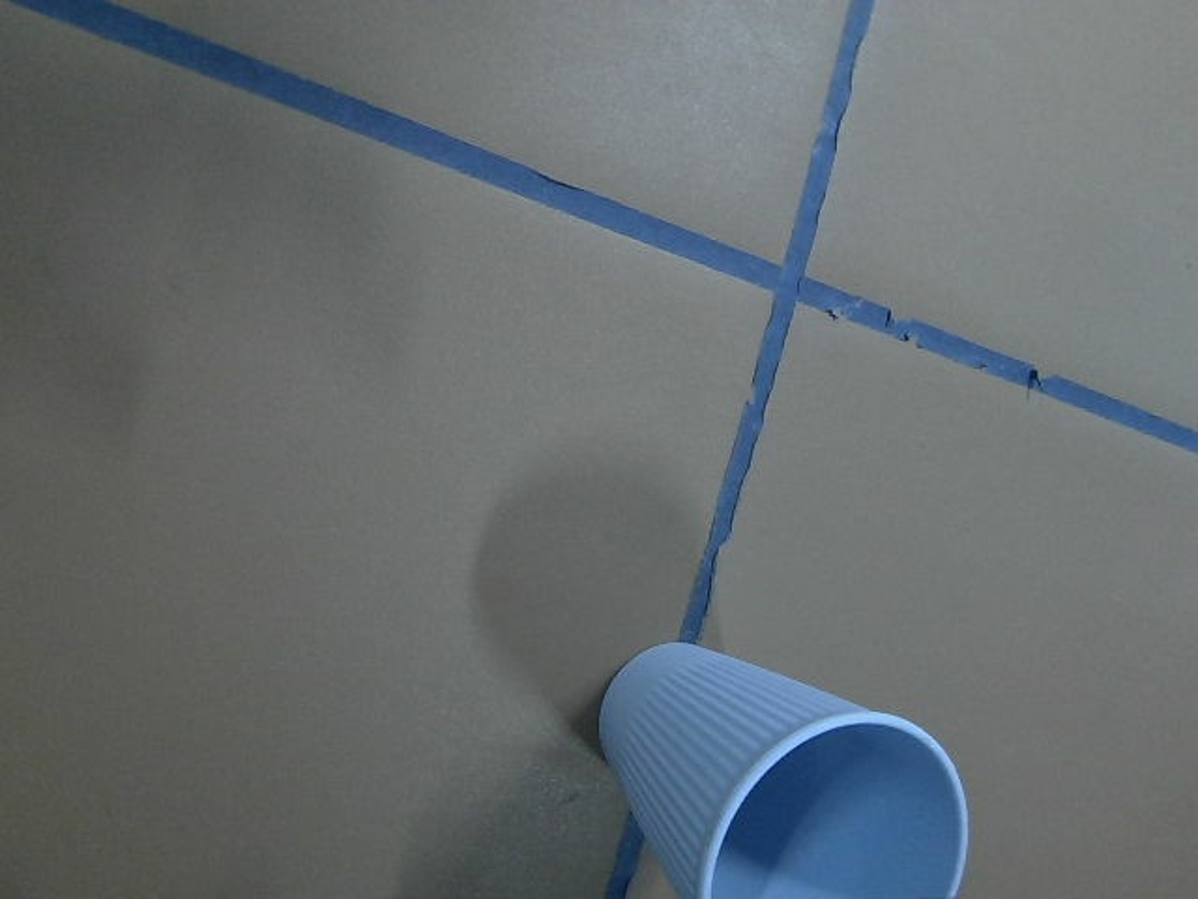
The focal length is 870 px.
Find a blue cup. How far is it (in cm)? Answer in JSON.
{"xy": [813, 828], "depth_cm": 27.8}
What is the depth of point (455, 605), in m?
0.292
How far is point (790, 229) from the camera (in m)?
0.323
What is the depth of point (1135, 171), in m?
0.380
